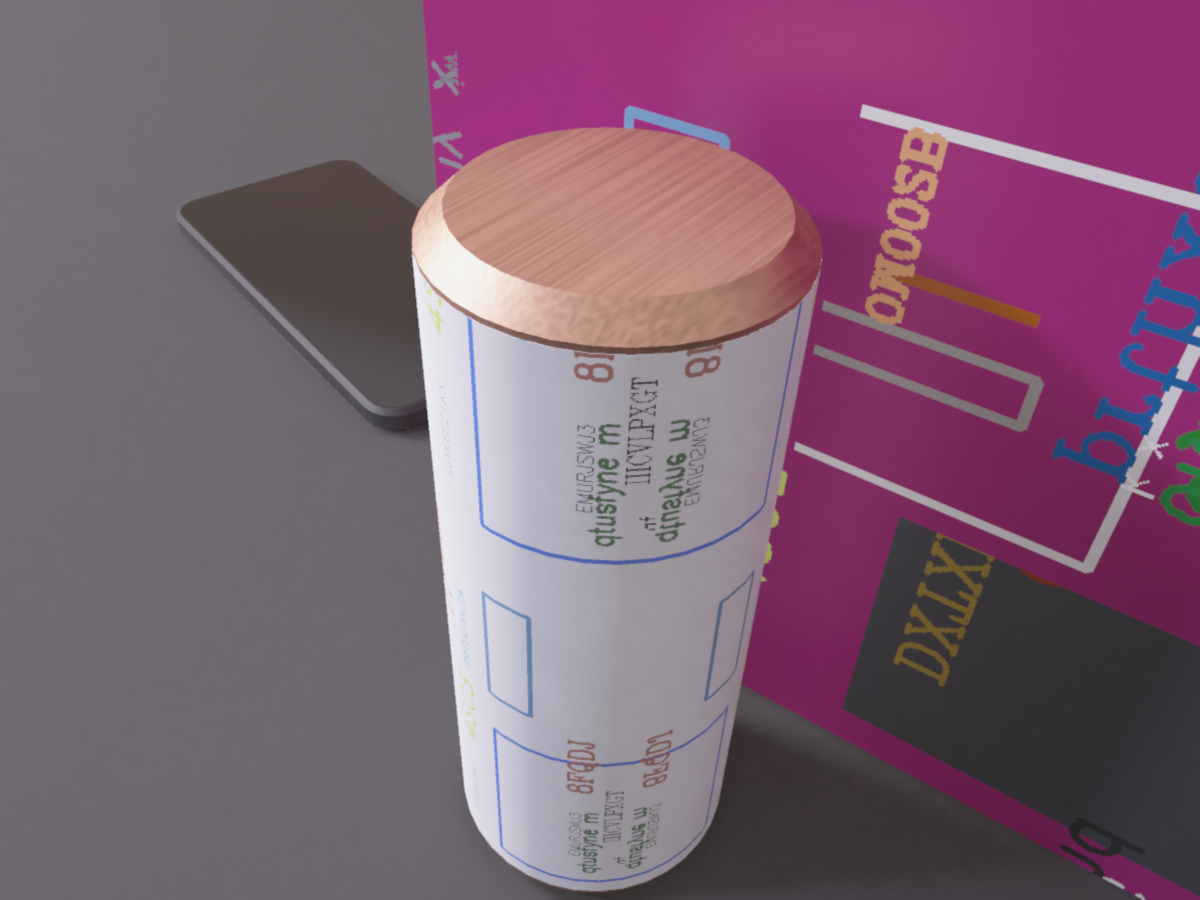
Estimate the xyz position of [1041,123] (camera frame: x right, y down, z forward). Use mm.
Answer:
(58, -43, 139)

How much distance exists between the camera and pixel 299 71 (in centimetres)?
50.8

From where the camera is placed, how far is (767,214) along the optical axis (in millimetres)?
133

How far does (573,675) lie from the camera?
15.6 centimetres

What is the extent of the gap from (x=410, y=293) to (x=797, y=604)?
18.7 cm

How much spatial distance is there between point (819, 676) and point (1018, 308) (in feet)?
0.33

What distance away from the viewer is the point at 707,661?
0.16m

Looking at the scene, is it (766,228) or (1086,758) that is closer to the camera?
(766,228)

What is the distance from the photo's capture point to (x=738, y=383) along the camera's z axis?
0.413 feet

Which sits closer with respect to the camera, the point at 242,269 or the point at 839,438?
the point at 839,438

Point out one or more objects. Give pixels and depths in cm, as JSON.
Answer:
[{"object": "phone", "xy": [327, 277], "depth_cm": 35.3}]

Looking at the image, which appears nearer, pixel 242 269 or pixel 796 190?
pixel 796 190

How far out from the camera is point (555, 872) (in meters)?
0.20

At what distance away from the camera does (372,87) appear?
49.6cm

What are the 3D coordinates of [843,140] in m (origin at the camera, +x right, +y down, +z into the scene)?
(0.036, -0.046, 0.156)

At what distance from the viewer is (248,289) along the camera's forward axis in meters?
0.35

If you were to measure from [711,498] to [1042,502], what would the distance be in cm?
6.6

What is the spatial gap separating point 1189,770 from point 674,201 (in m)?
0.14
